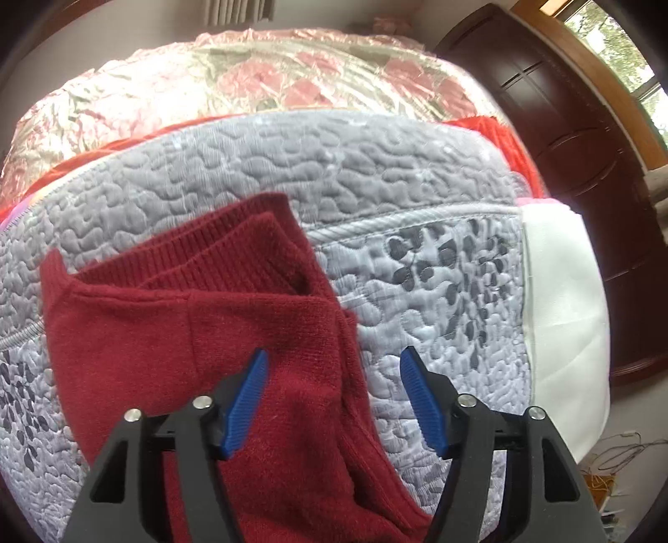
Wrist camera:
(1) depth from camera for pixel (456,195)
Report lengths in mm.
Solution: It's roughly 244 millimetres from the lens.
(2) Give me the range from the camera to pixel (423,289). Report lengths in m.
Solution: Roughly 0.223 metres.
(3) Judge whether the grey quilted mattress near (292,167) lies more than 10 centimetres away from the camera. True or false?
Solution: True.
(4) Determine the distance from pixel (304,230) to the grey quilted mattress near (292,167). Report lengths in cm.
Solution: It comes to 5.7 centimetres.
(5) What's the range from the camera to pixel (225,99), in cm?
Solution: Somewhere near 50.1 centimetres.
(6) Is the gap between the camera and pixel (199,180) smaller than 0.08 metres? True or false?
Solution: False.
